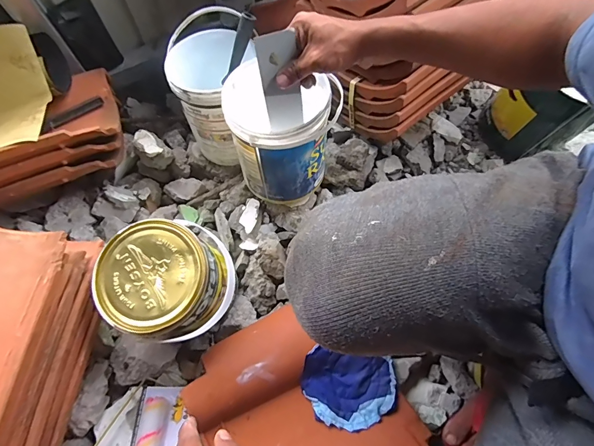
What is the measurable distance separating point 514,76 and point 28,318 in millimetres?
643

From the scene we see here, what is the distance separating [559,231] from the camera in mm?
349

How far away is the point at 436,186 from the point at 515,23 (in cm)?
18.3

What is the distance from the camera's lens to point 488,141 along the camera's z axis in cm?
74.0

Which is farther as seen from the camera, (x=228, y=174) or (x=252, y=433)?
(x=228, y=174)

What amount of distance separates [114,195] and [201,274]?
1.193 ft

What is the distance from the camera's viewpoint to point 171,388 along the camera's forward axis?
0.62m

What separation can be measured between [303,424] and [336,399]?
0.216 ft

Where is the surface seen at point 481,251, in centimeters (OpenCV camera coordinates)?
(15.5, 2.4, 30.0)

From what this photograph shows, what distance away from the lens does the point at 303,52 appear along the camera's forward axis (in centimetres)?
45.7

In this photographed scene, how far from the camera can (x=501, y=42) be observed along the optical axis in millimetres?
373

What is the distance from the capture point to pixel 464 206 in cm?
31.9

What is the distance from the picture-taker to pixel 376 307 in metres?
0.28

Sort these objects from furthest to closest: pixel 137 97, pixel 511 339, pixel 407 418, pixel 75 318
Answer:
1. pixel 137 97
2. pixel 407 418
3. pixel 75 318
4. pixel 511 339

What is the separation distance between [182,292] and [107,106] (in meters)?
0.48

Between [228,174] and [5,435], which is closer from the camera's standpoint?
[5,435]

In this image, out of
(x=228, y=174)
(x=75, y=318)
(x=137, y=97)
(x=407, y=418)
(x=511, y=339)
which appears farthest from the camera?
(x=137, y=97)

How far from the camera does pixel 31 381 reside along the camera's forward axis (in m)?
0.45

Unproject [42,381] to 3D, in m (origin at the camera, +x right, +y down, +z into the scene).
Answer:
(-0.331, 0.207, 0.466)

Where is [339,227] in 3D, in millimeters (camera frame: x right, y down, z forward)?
(35, 4, 299)

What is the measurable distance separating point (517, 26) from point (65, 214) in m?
0.81

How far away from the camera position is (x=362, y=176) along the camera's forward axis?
71.2 cm

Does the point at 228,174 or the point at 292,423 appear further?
the point at 228,174
